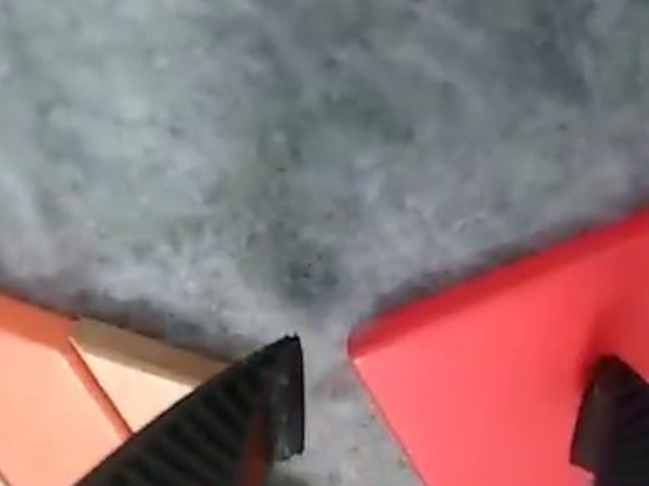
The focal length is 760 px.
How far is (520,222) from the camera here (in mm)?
115

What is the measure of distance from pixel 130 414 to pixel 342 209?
5.4 cm

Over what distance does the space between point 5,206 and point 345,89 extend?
0.056 metres

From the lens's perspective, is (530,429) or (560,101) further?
(530,429)

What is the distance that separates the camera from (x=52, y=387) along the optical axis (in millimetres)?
132

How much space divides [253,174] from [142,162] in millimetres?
17

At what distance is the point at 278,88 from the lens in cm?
10.8

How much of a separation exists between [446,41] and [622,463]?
6.1 cm

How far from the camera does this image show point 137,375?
0.421 ft

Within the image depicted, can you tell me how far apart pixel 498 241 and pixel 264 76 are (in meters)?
0.044

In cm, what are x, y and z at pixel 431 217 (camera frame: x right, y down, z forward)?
(1.6, -0.4, 11.6)

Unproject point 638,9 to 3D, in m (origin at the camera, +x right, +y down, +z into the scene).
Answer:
(0.041, -0.031, 0.098)

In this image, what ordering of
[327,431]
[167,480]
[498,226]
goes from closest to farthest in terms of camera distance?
[167,480], [498,226], [327,431]

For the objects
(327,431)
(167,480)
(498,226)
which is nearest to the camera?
(167,480)

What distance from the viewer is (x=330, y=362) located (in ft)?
0.432

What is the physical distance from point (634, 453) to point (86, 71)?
92 millimetres

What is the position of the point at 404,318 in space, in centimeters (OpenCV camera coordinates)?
(1.3, 1.2, 12.4)

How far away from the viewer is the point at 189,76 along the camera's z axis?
0.356 ft

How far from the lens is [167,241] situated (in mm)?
122

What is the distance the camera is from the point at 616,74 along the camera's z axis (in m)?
0.103

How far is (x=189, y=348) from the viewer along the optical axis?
0.132 m

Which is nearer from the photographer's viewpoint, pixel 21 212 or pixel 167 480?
pixel 167 480
